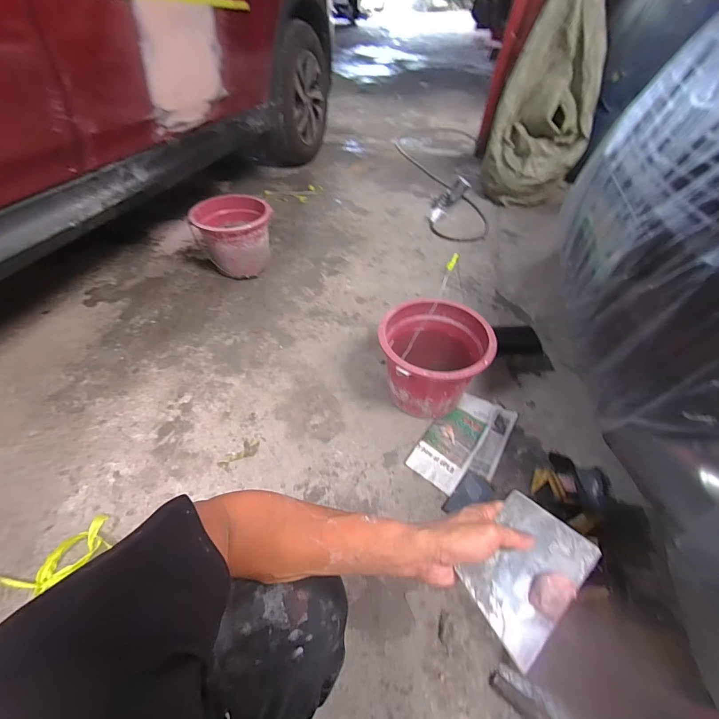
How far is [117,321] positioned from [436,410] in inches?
41.33

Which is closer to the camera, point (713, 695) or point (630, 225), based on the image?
point (713, 695)

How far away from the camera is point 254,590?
34.3 centimetres

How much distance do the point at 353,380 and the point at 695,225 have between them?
764mm

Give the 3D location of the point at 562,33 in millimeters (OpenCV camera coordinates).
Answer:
(866, -1388, 1473)

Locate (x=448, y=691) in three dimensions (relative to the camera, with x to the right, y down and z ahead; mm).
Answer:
(145, 544, 566)

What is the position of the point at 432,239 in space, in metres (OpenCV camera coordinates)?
(0.327, -0.533, 1.539)

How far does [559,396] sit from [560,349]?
19.7 cm

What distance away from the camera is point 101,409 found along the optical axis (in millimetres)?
916

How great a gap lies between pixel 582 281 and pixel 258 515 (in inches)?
32.78

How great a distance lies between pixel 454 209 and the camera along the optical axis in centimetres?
170.3

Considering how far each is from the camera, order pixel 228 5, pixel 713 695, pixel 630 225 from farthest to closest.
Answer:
pixel 228 5
pixel 630 225
pixel 713 695

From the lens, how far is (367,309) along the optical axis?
48.18 inches

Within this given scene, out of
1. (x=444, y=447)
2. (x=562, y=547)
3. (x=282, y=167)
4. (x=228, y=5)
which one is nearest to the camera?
(x=562, y=547)

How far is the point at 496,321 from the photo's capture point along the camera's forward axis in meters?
1.207

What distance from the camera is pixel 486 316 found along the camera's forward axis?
4.039 ft

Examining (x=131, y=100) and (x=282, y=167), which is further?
(x=282, y=167)

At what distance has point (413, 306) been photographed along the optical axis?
918mm

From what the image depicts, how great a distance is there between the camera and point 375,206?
68.45 inches

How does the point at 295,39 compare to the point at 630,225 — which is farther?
the point at 295,39

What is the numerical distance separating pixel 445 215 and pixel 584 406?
1148mm

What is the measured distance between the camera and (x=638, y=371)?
56.1 cm

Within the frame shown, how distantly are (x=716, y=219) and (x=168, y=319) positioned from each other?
4.332 feet
